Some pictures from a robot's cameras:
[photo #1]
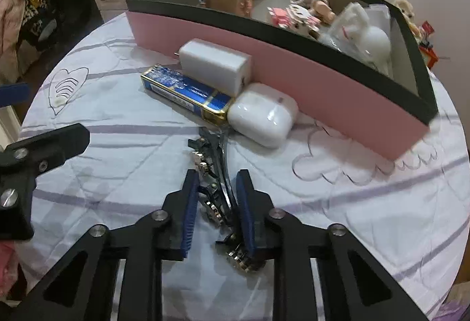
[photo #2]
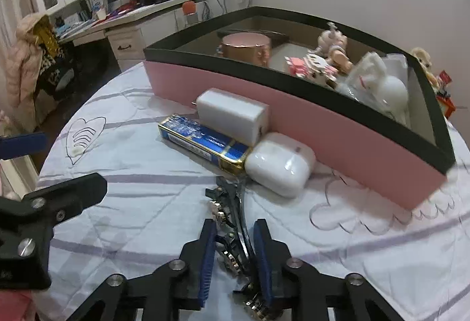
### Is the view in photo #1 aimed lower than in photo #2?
Yes.

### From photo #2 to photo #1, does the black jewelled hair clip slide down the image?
No.

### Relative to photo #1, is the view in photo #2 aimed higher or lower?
Higher.

